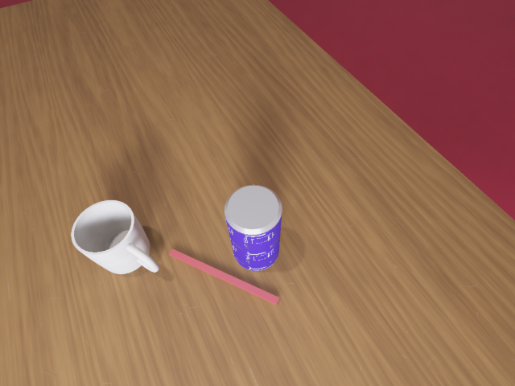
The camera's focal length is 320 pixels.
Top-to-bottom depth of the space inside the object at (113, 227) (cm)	7
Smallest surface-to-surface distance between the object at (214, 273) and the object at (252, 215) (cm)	2
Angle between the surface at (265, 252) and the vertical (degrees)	0
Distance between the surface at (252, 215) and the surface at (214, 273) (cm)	13
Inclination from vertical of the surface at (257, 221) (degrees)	90
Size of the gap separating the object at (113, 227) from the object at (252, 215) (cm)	10
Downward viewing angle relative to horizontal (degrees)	57
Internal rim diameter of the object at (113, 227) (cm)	7
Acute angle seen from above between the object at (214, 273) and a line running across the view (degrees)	25
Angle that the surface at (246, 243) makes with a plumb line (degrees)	0
